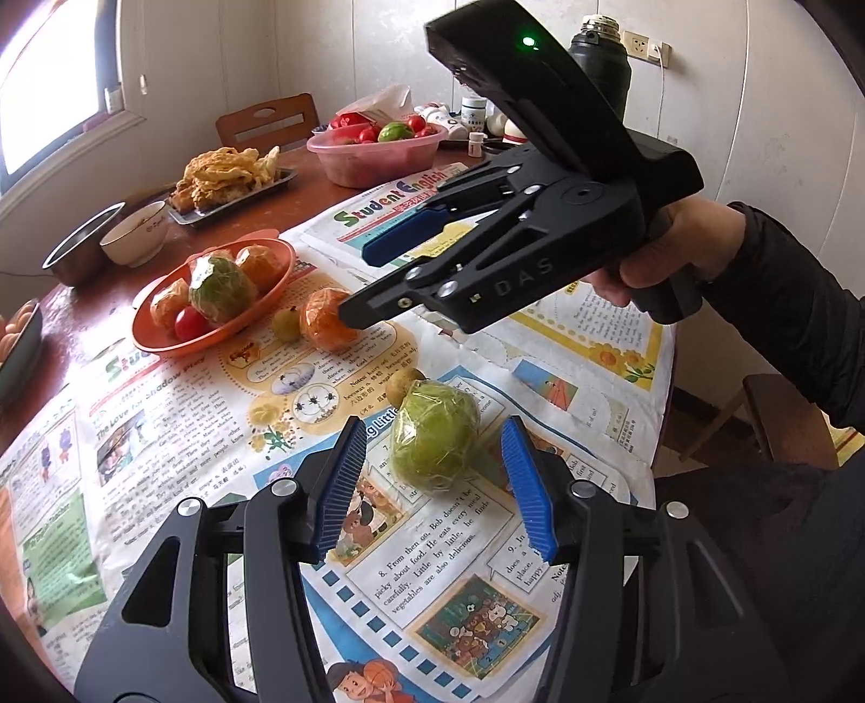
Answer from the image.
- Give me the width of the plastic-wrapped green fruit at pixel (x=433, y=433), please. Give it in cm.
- About 3.4cm.
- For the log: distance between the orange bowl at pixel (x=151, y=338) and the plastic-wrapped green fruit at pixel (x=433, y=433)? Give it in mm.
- About 234mm.
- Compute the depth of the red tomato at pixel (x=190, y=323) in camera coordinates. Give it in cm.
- About 19.5cm.
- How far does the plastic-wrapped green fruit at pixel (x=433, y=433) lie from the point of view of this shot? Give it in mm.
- About 128mm.
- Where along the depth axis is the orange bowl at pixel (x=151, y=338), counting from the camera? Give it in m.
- About 0.192m.
